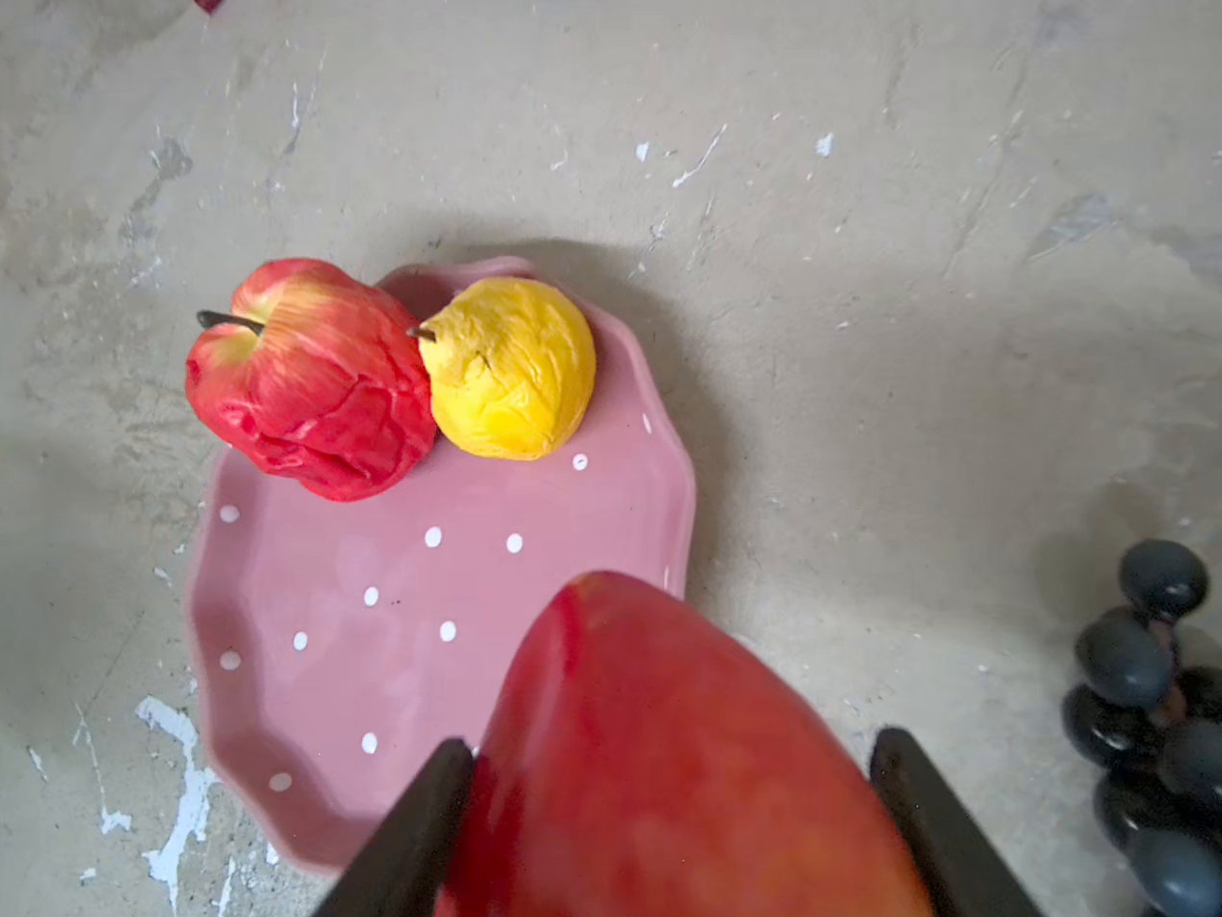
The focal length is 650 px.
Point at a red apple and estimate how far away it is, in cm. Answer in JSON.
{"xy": [306, 372], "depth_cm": 18.8}
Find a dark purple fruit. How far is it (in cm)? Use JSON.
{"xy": [1161, 569], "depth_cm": 15.9}
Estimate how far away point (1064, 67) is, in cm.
22.1
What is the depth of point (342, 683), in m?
0.23
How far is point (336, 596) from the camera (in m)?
0.24
